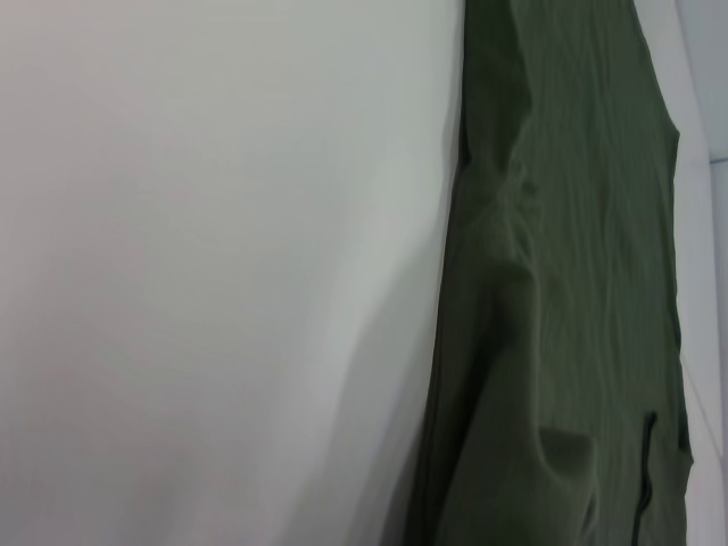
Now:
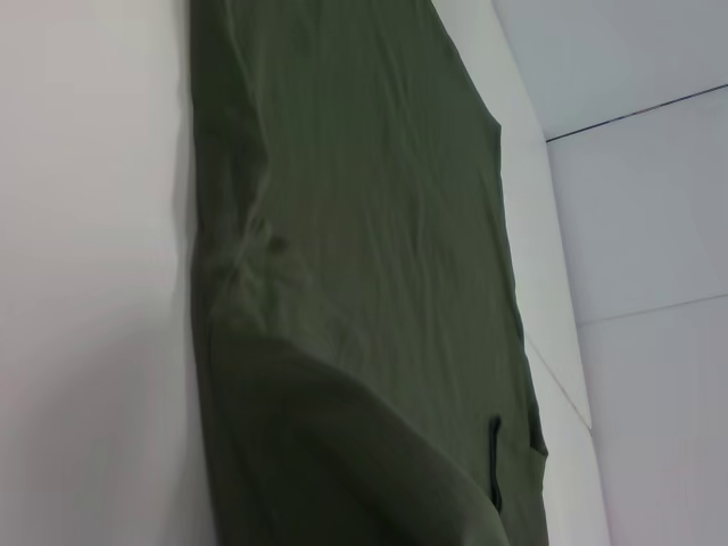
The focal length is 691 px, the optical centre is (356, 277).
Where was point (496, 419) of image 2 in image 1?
[652, 414]
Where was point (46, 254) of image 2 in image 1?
[378, 148]
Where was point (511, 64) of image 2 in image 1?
[688, 77]
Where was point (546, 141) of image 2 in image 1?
[710, 162]
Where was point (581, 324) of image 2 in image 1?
[724, 353]
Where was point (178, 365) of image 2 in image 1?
[444, 270]
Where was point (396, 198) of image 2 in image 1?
[594, 178]
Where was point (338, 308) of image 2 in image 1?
[547, 263]
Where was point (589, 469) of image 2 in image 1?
[716, 497]
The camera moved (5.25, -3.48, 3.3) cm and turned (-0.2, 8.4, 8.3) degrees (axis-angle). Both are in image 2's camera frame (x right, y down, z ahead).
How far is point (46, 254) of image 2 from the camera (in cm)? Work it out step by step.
In image 1: (378, 148)
Lens distortion: small
Corrected for the turn = (378, 148) rotated by (0.2, -8.4, -8.3) degrees = (257, 150)
Shift in x = 257 − 46 = 211 px
Pixels from centre = 257 − 356 = -99 px
Depth = (focal length × move right − pixels from centre × move ahead) / shift = (691 × 5.25 − (-99) × 3.3) / 211 = (3627.75 − (-326.7)) / 211 = 3954.45 / 211 = 18.7 cm
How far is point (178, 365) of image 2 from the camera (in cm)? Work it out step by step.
In image 1: (444, 270)
Lens distortion: small
Corrected for the turn = (444, 270) rotated by (0.2, -8.4, -8.3) degrees = (340, 262)
Shift in x = 340 − 178 = 162 px
Pixels from centre = 340 − 356 = -16 px
Depth = (focal length × move right − pixels from centre × move ahead) / shift = (691 × 5.25 − (-16) × 3.3) / 162 = (3627.75 − (-52.8)) / 162 = 3680.55 / 162 = 22.7 cm
